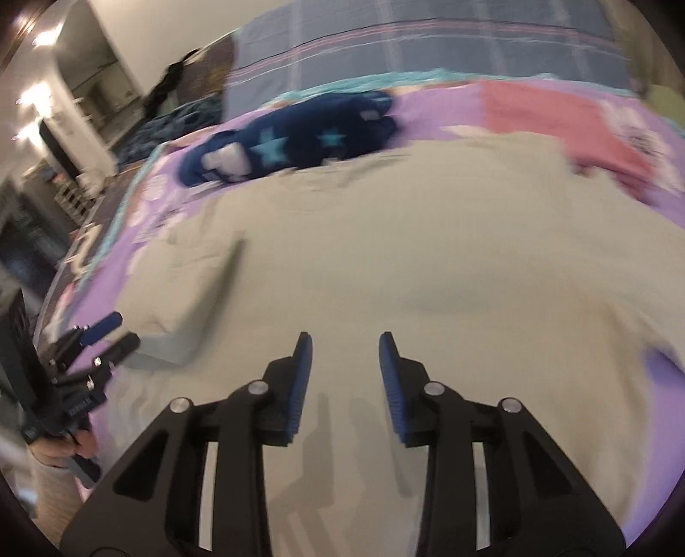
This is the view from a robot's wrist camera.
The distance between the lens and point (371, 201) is two hundred sixteen millimetres.
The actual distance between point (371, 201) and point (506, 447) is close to one hundred ninety-nine millimetres.
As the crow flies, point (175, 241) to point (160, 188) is four hundred two millimetres.
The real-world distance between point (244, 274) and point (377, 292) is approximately one hundred twenty-three millimetres.
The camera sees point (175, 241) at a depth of three hundred one millimetres.
